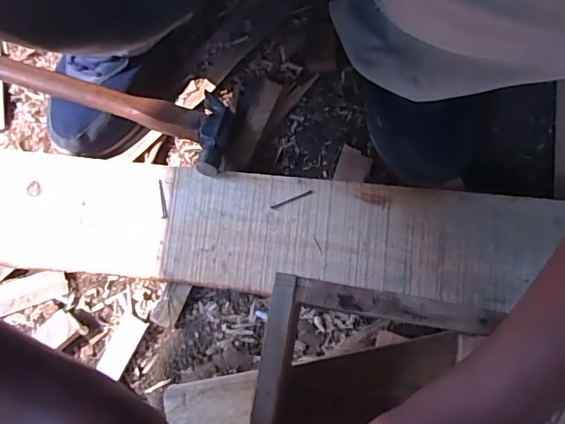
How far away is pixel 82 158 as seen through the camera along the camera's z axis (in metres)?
0.504

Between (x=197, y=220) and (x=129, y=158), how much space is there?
111 millimetres

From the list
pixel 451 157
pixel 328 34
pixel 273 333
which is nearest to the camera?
pixel 273 333

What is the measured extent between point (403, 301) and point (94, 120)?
14.51 inches

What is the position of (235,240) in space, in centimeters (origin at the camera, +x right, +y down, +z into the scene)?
(-4.7, 2.8, 46.3)

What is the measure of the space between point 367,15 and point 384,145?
0.136m

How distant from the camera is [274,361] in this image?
283 mm

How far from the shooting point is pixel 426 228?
0.444 meters

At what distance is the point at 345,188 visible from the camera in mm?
459

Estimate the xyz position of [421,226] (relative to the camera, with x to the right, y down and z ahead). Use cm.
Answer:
(13.7, 1.4, 44.5)

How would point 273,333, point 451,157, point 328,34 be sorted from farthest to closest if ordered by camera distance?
point 328,34 > point 451,157 > point 273,333

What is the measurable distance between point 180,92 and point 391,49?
0.822ft

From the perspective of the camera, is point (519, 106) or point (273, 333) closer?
point (273, 333)

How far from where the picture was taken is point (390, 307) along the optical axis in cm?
28.6

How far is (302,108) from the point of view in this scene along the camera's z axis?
520 mm

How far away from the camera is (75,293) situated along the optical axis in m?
0.492

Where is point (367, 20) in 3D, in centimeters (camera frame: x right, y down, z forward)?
(7.8, -17.6, 41.4)

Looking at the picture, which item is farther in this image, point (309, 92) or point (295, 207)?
point (309, 92)

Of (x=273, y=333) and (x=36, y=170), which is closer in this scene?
(x=273, y=333)

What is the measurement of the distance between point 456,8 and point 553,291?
0.155m

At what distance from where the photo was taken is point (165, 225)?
47.2 centimetres

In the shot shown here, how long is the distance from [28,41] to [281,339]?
0.865ft

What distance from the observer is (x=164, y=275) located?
46.5 cm
